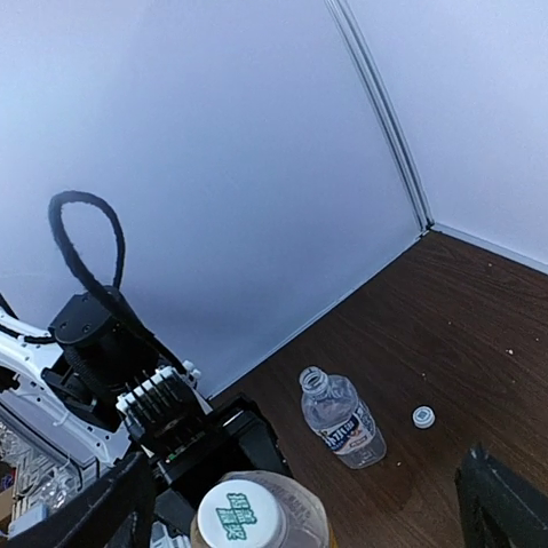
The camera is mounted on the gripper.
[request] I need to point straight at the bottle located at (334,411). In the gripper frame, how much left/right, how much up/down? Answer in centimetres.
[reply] 3.6 centimetres to the right, 22.6 centimetres down
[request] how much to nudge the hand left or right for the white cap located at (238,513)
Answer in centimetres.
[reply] 2.2 centimetres to the left
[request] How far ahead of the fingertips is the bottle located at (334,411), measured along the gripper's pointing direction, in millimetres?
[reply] 259 millimetres
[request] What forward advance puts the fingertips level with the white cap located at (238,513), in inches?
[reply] 0.3 inches
